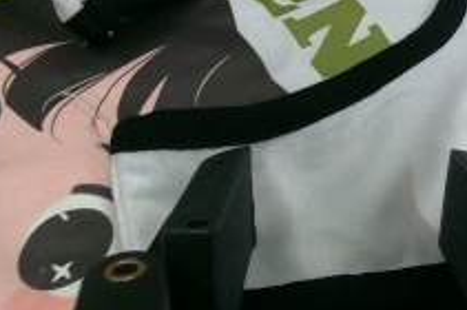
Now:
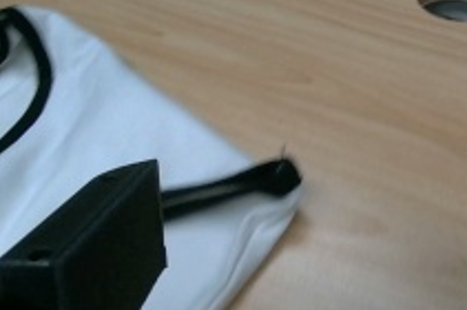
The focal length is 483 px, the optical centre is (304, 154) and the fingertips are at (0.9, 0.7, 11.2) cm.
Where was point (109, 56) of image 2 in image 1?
out of view
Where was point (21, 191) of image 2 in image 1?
[451, 134]
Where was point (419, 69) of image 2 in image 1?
out of view
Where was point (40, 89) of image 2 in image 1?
out of view
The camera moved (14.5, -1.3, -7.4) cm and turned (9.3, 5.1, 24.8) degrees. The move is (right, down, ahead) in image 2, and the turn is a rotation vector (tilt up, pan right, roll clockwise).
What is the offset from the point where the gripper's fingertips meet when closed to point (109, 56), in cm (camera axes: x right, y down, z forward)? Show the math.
In image 1: out of view, so can't triangulate
Depth by eye ≈ 25.4 cm
Right of the camera = (x - centre x) * depth / focal length = (109 - 304) * 25.4 / 483 = -10.3 cm
Down from the camera = (y - centre y) * depth / focal length = (56 - 154) * 25.4 / 483 = -5.2 cm
From the fingertips = (right, down, depth) - fingertips = (-10.3, -5.2, 25.4) - (0.9, 0.7, 11.2) = (-11.2, -5.9, 14.2) cm
If I closed now, would that point be between the fingertips? no
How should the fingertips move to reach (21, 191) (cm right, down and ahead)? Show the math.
In image 1: (451, 134)
Lens distortion: small
Corrected for the turn = (451, 134) rotated by (-9.3, -5.1, -24.8) degrees = (401, 160)
Parallax in x = 401 - 21 = 380 px
Pixels from centre = 401 - 304 = 97 px
Depth = (focal length * move right - pixels from centre * move ahead) / parallax = (483 * 14.5 - 97 * (-7.4)) / 380 = (7003.5 - (-717.8)) / 380 = 7721.3 / 380 = 20.3 cm
Right of the camera = (x - centre x) * depth / focal length = (21 - 304) * 20.3 / 483 = -11.9 cm
Down from the camera = (y - centre y) * depth / focal length = (191 - 154) * 20.3 / 483 = 1.6 cm
From the fingertips = (right, down, depth) - fingertips = (-11.9, 1.6, 20.3) - (0.9, 0.7, 11.2) = (-12.8, 0.9, 9.1) cm
If I closed now, would that point be between the fingertips? no
